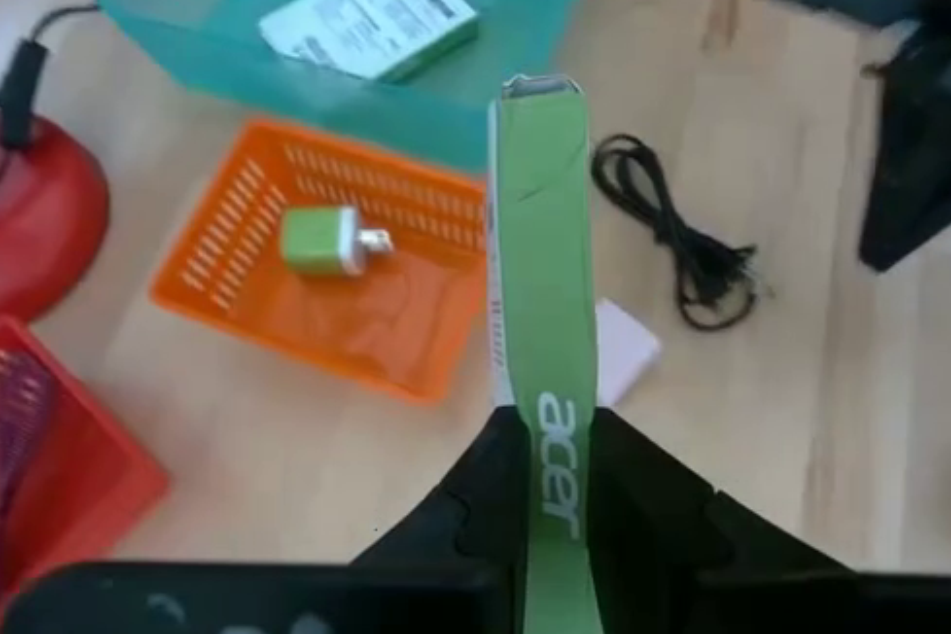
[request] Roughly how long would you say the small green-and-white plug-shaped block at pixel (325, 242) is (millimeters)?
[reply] ~57 millimeters
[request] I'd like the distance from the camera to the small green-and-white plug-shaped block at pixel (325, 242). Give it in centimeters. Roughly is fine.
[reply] ~33 centimeters
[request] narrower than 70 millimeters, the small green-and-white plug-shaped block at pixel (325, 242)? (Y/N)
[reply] Y
